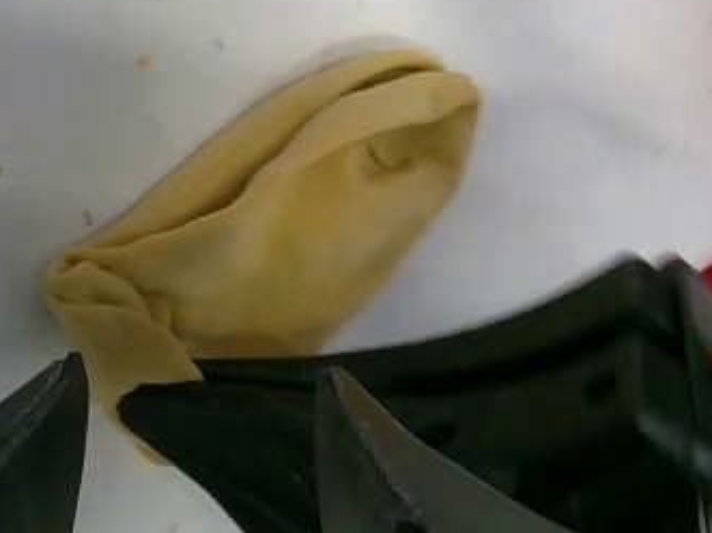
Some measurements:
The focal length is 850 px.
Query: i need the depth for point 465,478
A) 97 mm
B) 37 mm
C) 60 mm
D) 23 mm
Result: A) 97 mm
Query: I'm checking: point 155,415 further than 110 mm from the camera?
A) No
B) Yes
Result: B) Yes
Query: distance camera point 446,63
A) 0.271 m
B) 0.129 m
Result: A) 0.271 m
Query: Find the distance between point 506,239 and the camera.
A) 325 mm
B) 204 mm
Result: A) 325 mm
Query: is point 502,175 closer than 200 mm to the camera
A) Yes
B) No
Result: B) No
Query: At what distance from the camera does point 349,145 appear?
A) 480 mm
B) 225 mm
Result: B) 225 mm
